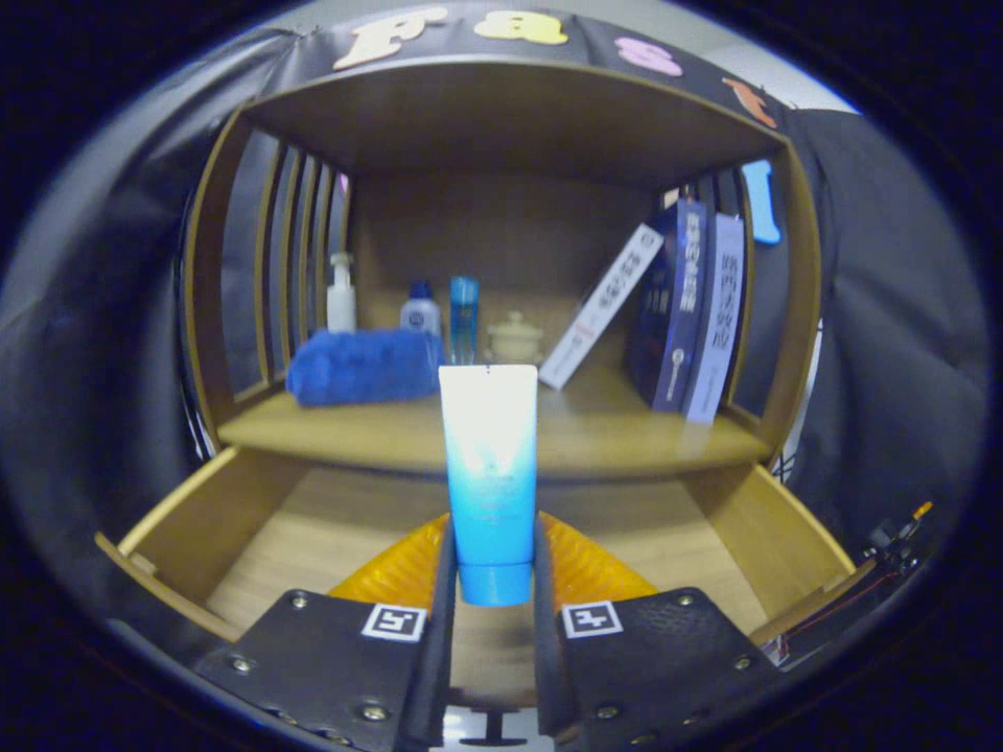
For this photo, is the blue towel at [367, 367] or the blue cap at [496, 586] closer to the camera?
The blue cap.
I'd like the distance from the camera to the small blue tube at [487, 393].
About 12.6 centimeters.
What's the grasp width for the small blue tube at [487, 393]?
About 3.3 centimeters.
